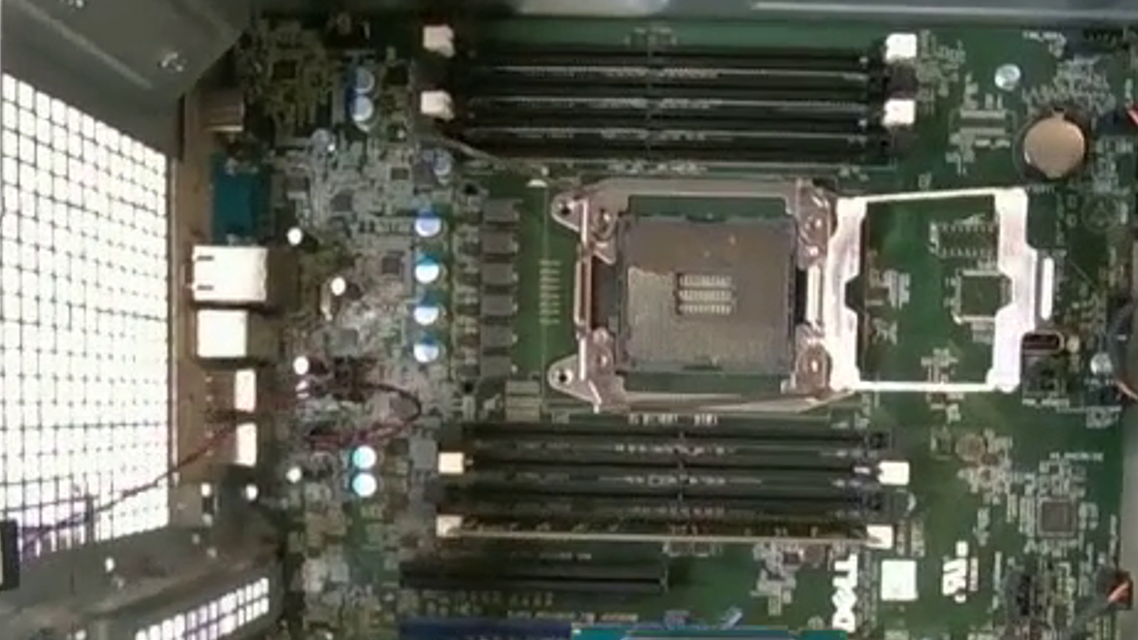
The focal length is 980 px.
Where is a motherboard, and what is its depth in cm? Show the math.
Pixel: (683, 323)
Edges: (275, 416), (1120, 441)
Size in the image = √((1120 − 275)² + (441 − 416)²) = 845 px
Physical size ≈ 28.6 cm
Distance = focal length × physical size ÷ size in the image = 980 × 28.6 ÷ 845 = 33.2 cm
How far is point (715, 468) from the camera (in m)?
0.326
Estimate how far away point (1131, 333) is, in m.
0.341
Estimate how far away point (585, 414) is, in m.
0.329
